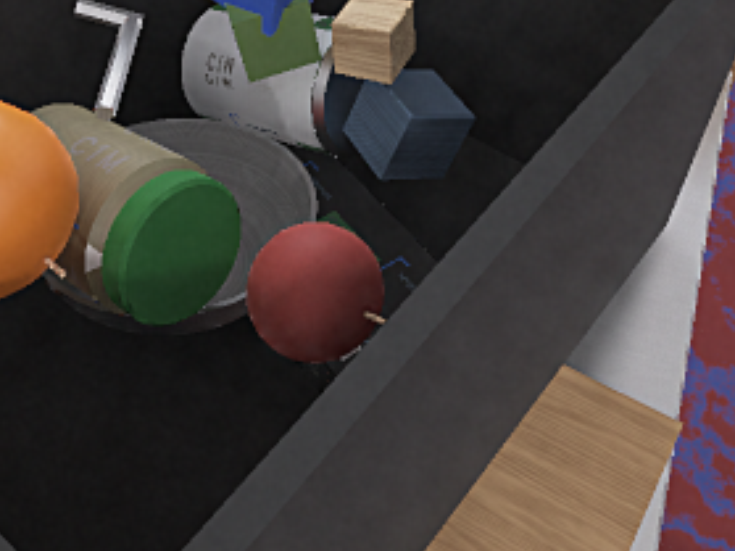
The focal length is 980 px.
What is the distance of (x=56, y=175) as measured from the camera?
1.138 feet

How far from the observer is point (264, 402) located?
51.9 cm

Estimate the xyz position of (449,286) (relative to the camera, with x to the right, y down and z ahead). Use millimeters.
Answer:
(24, 3, 300)

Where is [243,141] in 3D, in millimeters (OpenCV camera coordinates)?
(-68, -74, 529)

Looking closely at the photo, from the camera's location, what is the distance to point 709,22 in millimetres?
393

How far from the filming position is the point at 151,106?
0.602 metres

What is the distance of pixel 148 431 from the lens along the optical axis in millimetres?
507

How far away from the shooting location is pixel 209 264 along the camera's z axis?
0.413 meters

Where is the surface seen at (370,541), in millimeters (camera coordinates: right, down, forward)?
(0, 96, 370)

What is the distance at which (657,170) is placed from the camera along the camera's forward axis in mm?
469

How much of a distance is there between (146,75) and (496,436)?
0.965 feet

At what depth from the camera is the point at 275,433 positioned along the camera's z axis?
1.669 feet

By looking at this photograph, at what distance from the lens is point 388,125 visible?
48.8 centimetres
